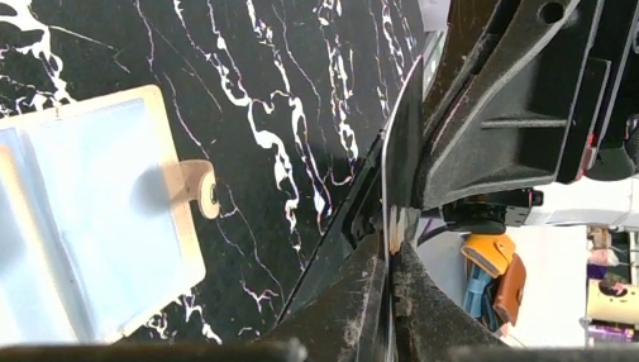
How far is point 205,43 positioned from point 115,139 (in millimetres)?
89

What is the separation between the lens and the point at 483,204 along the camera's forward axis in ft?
1.565

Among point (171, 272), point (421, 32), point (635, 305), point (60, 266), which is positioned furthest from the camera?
point (635, 305)

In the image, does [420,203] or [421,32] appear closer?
[420,203]

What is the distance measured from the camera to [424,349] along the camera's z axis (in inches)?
2.84

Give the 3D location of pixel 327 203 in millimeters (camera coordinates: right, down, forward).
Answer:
(8, 18, 447)

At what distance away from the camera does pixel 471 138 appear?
6.73 inches

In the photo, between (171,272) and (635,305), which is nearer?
(171,272)

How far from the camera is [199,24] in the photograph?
0.310m

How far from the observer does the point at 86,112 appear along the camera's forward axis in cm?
24.1

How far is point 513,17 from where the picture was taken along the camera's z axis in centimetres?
18.6

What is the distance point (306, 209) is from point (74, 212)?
205 mm

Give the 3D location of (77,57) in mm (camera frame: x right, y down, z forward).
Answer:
(-100, -52, 243)

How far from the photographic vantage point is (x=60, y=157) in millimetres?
228

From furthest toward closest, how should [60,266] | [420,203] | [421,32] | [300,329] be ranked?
[421,32] > [60,266] > [420,203] > [300,329]

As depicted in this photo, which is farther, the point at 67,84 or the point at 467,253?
the point at 467,253

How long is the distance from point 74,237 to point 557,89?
0.199 m

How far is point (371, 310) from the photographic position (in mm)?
92

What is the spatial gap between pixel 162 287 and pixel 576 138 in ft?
0.669

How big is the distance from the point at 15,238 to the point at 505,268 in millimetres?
770

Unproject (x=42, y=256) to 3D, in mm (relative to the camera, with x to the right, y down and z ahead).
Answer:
(-103, 28, 221)

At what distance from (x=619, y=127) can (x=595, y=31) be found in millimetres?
119

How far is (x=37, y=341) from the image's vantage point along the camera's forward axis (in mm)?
218
